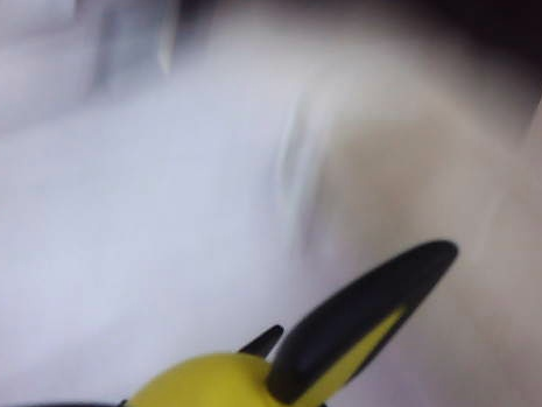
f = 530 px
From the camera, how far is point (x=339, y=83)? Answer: 353 mm
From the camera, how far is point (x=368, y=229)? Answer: 279 mm
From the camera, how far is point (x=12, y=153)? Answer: 298 mm
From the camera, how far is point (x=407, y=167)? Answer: 307 mm
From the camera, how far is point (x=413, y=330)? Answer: 241 mm
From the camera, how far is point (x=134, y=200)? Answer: 283 mm
